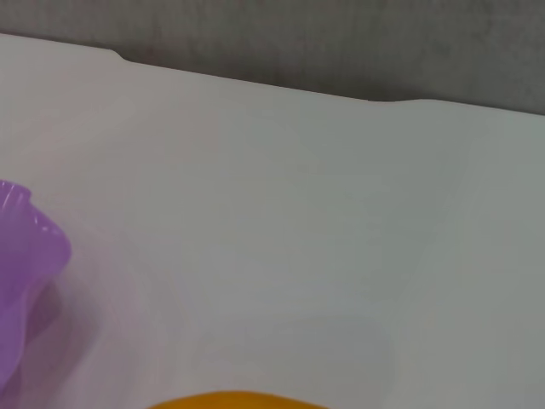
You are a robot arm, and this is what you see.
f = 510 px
From the lens, the spot at x=312, y=142 is about 0.463 m away.
The estimated distance from the spot at x=169, y=375 to the spot at x=238, y=303 is 0.058 m.
The distance between the lens and the spot at x=426, y=33 is 0.496 m.
